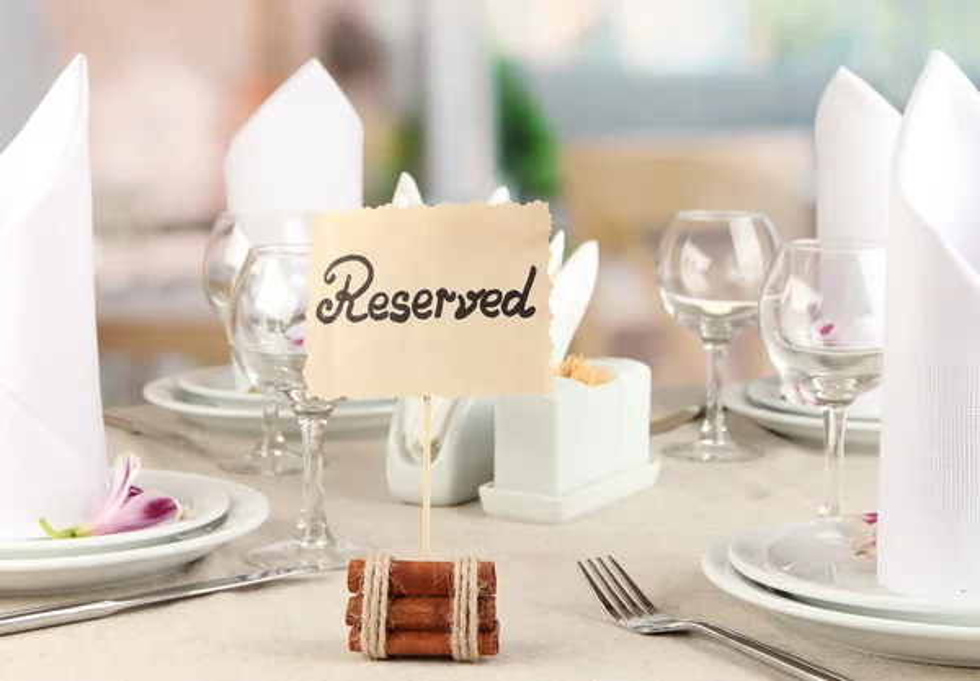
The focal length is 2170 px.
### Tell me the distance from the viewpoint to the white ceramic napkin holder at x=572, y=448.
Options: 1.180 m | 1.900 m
1.180 m

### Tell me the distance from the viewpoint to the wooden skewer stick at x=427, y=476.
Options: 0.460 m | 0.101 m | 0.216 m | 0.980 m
0.980 m

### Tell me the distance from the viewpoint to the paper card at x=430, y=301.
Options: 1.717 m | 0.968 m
0.968 m

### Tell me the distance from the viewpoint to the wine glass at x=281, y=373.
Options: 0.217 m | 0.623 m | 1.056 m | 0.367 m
1.056 m

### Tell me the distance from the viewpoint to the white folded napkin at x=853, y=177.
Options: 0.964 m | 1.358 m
1.358 m

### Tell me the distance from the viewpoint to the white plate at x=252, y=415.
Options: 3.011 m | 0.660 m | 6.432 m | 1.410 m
1.410 m

